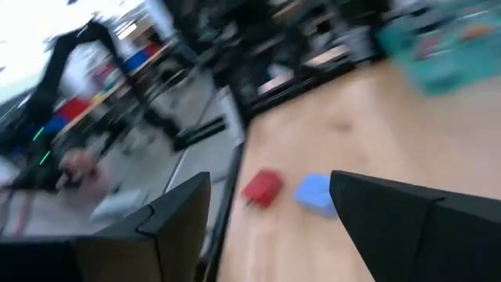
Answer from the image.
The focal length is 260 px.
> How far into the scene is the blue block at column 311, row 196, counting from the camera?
Around 33.3 centimeters
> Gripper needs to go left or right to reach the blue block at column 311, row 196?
Right
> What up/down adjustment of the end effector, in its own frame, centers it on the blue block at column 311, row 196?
Down: 13.1 centimeters
